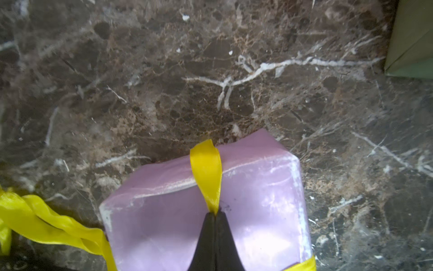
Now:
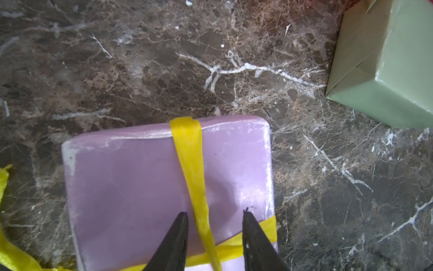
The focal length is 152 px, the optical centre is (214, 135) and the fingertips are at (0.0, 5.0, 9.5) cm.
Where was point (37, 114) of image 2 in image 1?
[85, 166]
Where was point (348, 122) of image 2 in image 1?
[428, 99]
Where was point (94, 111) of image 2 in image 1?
[123, 154]
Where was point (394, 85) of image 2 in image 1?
out of view
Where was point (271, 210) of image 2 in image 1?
[308, 252]
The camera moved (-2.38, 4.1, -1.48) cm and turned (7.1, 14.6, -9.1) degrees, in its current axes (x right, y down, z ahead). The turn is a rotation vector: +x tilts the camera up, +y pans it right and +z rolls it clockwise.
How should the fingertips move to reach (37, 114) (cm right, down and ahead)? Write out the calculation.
Match in image 1: (85, 166)
Lens distortion: small, but non-square pixels can throw off triangulation
Depth ≈ 13.7 cm
Right of the camera ≈ -16.1 cm
Down from the camera ≈ -1.8 cm
From the fingertips = (right, down, depth) − fingertips = (-16.1, -1.8, 13.7) − (0.0, 5.0, 9.5) = (-16.1, -6.8, 4.2) cm
Between the fingers? no
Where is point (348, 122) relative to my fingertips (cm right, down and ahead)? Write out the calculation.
Match in image 1: (428, 99)
Lens distortion: small
Without the rotation = (428, 99) rotated by (-7.1, -14.6, 9.1) degrees = (342, 148)
Parallax in y = 148 − 122 = 26 px
Pixels from centre = 148 − 135 = 13 px
Depth = (focal length × move down − pixels from centre × move ahead) ÷ parallax = (152 × 4.1 − 13 × (-1.48)) ÷ 26 = (623.2 − (-19.24)) ÷ 26 = 642.44 ÷ 26 = 24.7 cm
Right of the camera ≈ 22.0 cm
Down from the camera ≈ -2.0 cm
From the fingertips = (right, down, depth) − fingertips = (22.0, -2.0, 24.7) − (0.0, 5.0, 9.5) = (22.0, -7.0, 15.2) cm
Between the fingers? no
